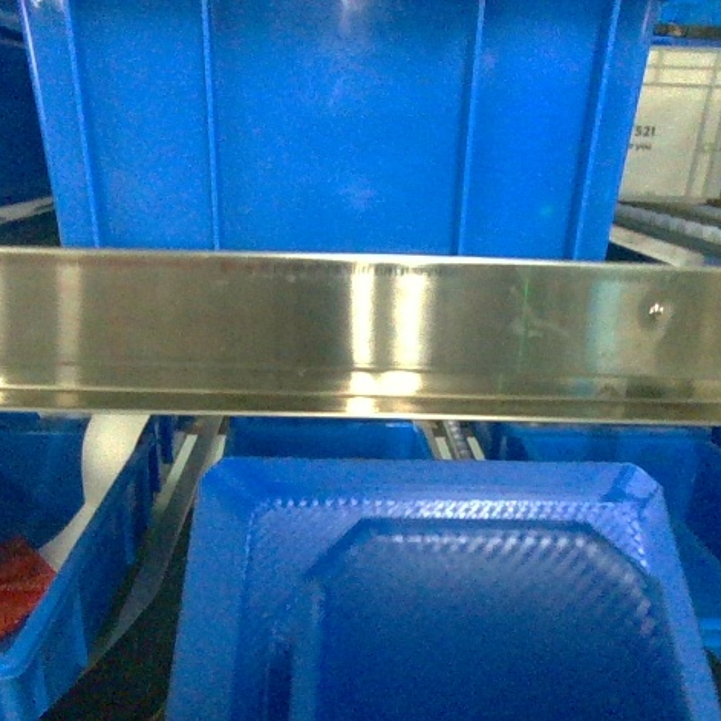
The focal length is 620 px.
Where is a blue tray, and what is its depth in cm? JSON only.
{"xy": [365, 596], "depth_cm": 6.8}
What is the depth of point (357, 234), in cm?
34.4
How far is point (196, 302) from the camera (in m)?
0.331
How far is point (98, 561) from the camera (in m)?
0.749
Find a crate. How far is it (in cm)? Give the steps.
Location: (303, 126)
Opposite edges: (43, 130), (629, 130)
Size in pixels = 629 - 43 = 586 px
Actual size ≈ 30.5 cm
Distance from the camera = focal length * actual size / size in pixels = 620 * 30.5 / 586 = 32.3 cm
